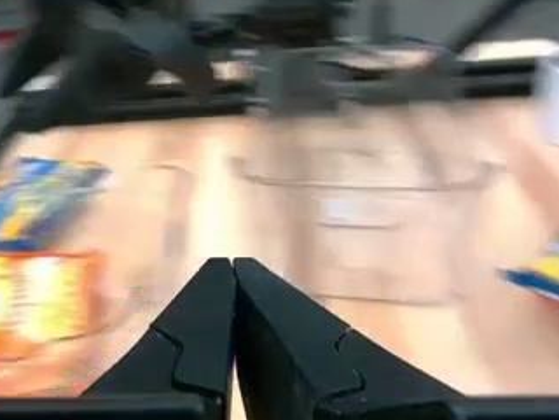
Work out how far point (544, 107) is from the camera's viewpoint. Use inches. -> 24.8 in.
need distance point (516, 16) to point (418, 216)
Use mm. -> 300 mm.
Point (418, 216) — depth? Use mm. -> 519 mm.
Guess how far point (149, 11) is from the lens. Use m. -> 0.312 m.
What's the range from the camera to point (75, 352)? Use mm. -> 380 mm.
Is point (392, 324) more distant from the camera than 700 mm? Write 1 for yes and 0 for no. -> 0
